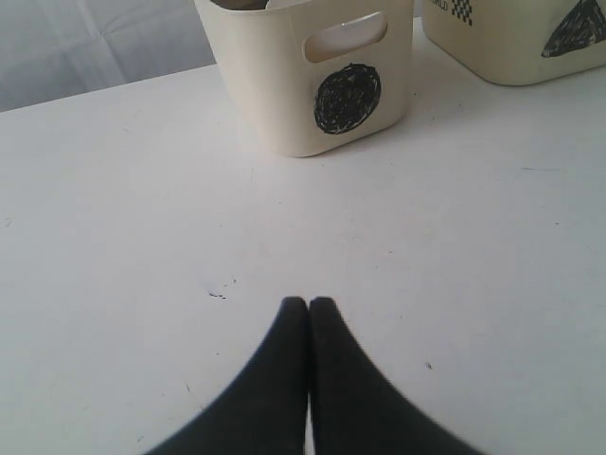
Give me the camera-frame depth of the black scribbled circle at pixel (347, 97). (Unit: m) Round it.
About 0.43 m.
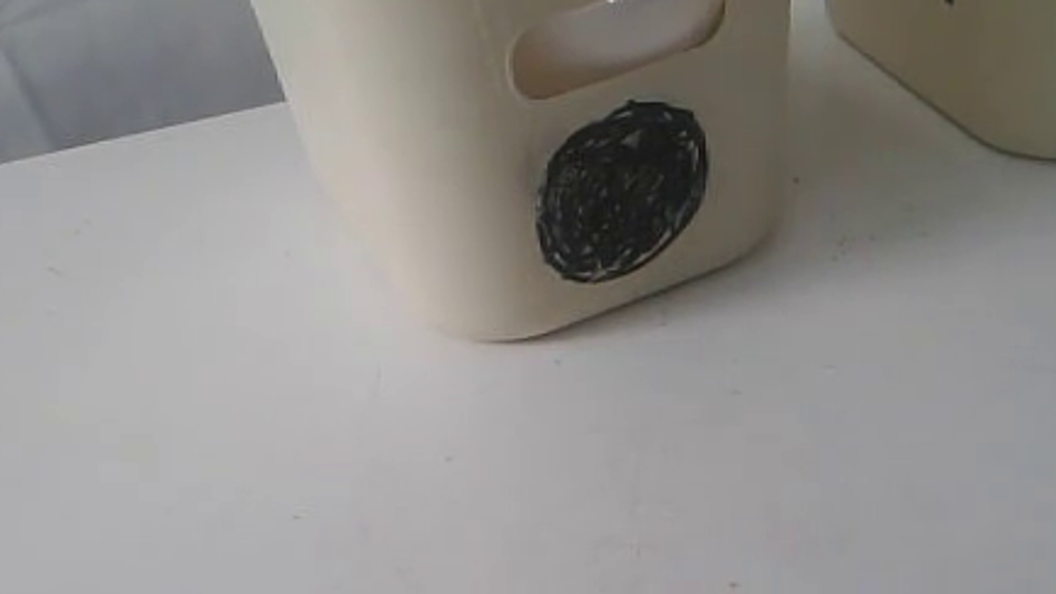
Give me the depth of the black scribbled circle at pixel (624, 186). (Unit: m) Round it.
About 0.42 m.
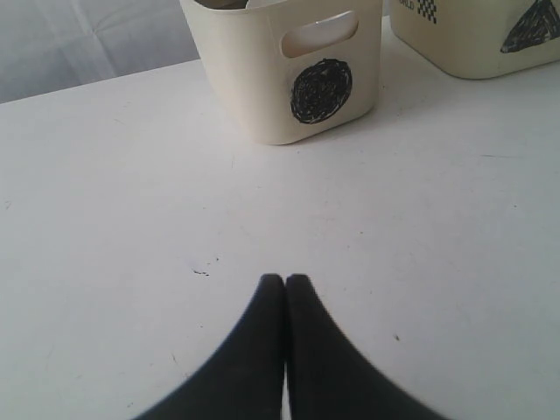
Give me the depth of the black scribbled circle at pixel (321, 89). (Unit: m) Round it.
About 0.43 m.
